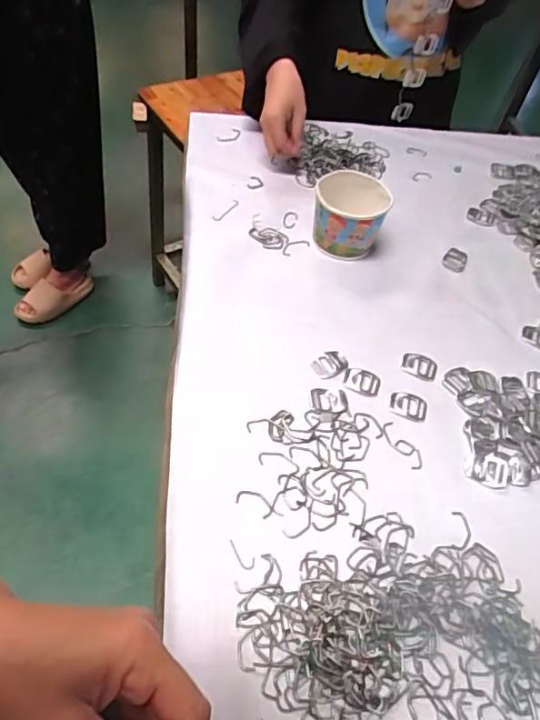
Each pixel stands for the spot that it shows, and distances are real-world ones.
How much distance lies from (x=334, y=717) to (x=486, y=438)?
29.4 centimetres

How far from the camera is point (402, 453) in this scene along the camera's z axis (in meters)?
0.521

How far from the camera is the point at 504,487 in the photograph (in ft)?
1.661

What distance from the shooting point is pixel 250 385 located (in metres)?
0.543

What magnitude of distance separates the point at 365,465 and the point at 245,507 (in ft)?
0.403

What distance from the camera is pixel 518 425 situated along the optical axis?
0.544m

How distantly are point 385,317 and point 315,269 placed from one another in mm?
112

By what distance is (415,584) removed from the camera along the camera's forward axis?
0.439 m

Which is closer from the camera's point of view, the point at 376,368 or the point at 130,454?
the point at 376,368

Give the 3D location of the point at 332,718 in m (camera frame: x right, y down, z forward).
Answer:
(0.045, 0.256, 0.377)

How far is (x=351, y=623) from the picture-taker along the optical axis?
0.412m

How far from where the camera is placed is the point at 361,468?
50.1 centimetres

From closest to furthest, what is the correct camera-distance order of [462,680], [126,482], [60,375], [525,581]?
[462,680]
[525,581]
[126,482]
[60,375]

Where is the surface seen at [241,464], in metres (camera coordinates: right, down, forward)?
(-0.027, 0.096, 0.488)

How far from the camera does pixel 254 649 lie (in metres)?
0.399

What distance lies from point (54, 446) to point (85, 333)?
1.222 ft

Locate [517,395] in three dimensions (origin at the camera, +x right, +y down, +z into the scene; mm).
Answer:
(269, 39, 572)

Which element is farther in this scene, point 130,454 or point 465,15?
point 130,454

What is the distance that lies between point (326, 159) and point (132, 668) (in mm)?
744

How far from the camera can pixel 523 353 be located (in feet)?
2.034

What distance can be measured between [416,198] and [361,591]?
1.956 ft

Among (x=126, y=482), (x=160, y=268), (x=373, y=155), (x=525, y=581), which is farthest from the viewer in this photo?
(x=160, y=268)

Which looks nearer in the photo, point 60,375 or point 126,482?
point 126,482
